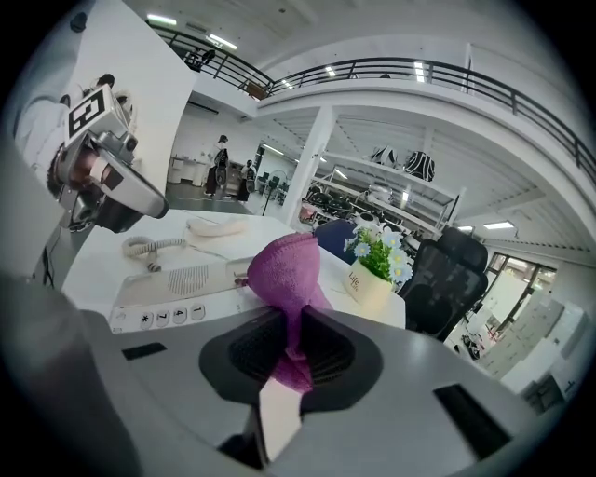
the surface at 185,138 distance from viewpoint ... 2.9 m
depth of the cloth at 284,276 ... 0.1 m
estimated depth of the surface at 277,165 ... 4.7 m
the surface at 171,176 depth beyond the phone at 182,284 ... 3.0 m
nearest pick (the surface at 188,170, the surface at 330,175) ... the surface at 330,175
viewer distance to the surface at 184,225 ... 0.3 m
